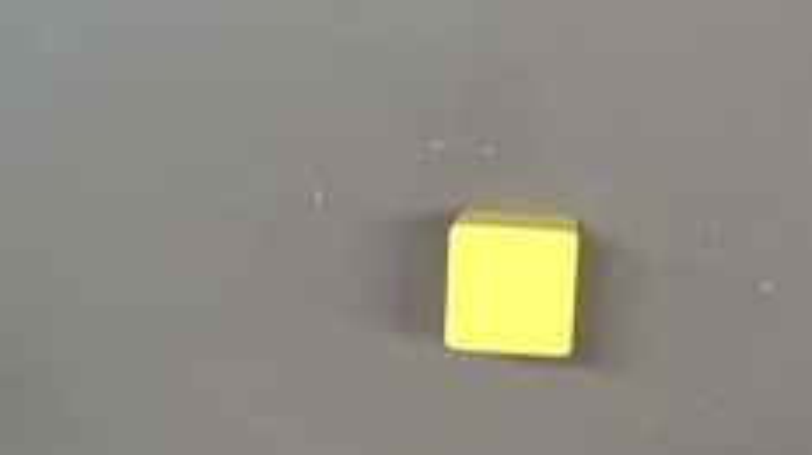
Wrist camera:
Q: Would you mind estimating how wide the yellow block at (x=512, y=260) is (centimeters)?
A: About 4.9 cm
